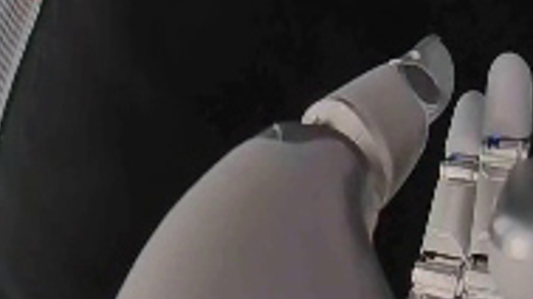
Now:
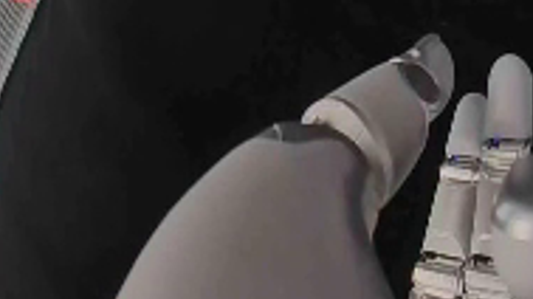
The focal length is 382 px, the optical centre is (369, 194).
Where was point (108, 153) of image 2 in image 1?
[121, 136]
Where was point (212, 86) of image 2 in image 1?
[224, 60]
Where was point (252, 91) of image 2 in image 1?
[264, 63]
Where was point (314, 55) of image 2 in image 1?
[325, 23]
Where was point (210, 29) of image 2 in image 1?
[219, 5]
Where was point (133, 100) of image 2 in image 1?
[145, 81]
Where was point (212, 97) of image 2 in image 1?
[224, 72]
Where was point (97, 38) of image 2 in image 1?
[105, 23]
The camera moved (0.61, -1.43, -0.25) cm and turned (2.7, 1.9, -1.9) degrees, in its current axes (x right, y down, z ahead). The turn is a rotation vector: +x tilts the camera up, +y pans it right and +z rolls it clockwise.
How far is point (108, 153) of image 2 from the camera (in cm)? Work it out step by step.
Match in image 1: (121, 136)
Lens distortion: too large to triangulate
Depth by eye: about 70.7 cm
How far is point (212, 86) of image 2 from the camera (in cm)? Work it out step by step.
Match in image 1: (224, 60)
Lens distortion: too large to triangulate
Depth by eye: about 66.8 cm
